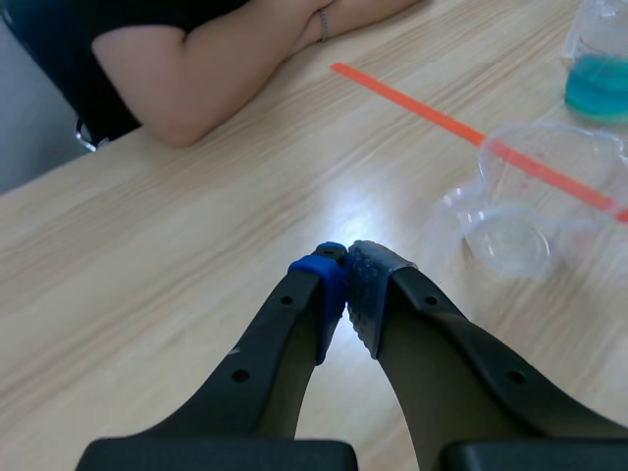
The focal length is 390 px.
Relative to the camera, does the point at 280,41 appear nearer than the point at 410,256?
No

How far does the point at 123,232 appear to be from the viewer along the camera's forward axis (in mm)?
347

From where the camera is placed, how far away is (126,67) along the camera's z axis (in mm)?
361

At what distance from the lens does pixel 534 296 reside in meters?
0.29

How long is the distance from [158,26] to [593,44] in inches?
16.78

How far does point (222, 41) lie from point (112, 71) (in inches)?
4.53

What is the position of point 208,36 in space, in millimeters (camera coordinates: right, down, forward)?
(-113, -215, 398)

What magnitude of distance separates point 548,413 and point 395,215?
302 mm

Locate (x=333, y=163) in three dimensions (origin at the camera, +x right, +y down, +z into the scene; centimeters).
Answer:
(1.6, -8.1, 39.4)

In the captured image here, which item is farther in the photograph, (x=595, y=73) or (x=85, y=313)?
(x=595, y=73)

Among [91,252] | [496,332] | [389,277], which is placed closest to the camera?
[389,277]

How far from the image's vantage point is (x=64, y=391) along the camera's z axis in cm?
26.1

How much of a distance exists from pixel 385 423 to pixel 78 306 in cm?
24.6

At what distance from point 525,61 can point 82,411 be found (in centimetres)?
61.2

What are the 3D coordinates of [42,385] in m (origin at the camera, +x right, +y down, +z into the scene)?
(-0.190, 0.098, 0.264)

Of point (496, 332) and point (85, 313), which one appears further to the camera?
point (85, 313)

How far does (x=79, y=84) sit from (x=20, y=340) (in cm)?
41.6

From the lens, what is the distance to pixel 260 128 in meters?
0.43

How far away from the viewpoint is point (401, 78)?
487 millimetres

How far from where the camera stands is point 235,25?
42.6cm

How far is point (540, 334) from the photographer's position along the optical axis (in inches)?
10.79

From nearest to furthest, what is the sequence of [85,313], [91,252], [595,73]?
1. [85,313]
2. [91,252]
3. [595,73]

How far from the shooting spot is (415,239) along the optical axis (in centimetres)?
33.0
